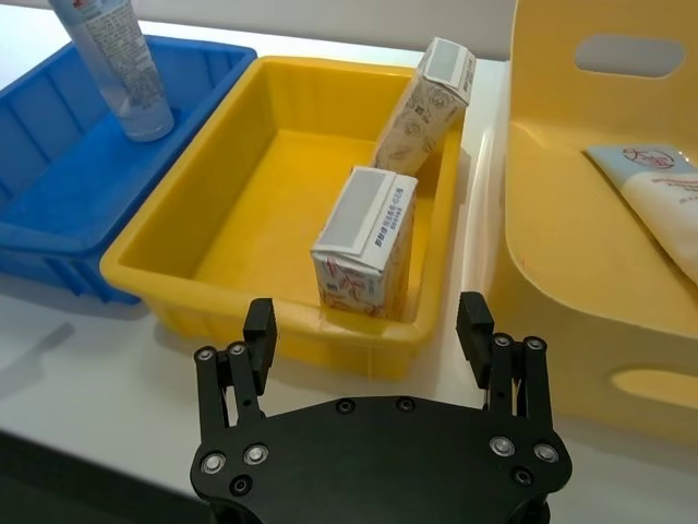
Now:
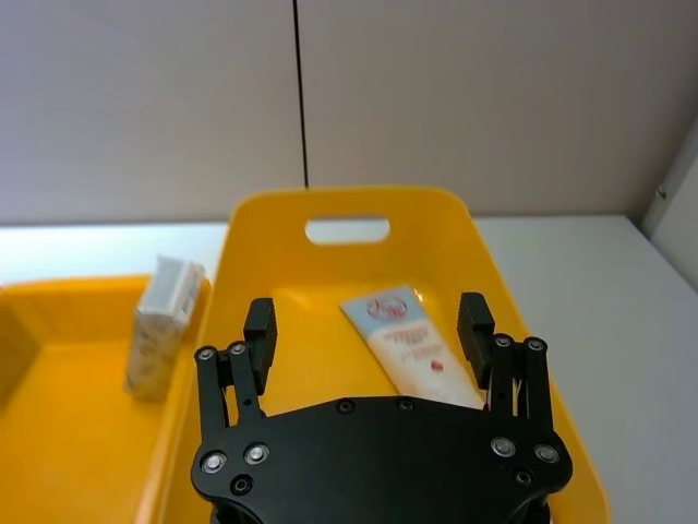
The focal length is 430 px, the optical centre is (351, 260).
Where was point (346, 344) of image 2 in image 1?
[590, 188]
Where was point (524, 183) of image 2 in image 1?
out of view
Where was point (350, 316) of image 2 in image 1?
[599, 160]
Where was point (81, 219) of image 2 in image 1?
[304, 28]
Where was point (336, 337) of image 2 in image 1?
[578, 180]
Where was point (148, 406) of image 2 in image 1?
hidden
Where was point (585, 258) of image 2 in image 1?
out of view
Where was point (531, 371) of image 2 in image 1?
on the gripper
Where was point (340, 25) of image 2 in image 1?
out of view
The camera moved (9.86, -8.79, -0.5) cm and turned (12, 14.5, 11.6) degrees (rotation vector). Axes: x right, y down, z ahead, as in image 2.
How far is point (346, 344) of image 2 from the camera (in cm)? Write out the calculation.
In image 1: (590, 188)
Lens distortion: small
Without the rotation = (590, 188) rotated by (-12, -14.5, -11.6) degrees = (452, 250)
Disparity in x = 452 - 346 = 106 px
Pixels from centre = 452 - 351 = 101 px
Depth = (focal length * move right - pixels from centre * move ahead) / disparity = (430 * 9.86 - 101 * (-0.5)) / 106 = (4239.8 - (-50.5)) / 106 = 4290.3 / 106 = 40.5 cm
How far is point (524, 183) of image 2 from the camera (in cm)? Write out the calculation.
In image 1: out of view, so can't triangulate
Depth ≈ 49.0 cm
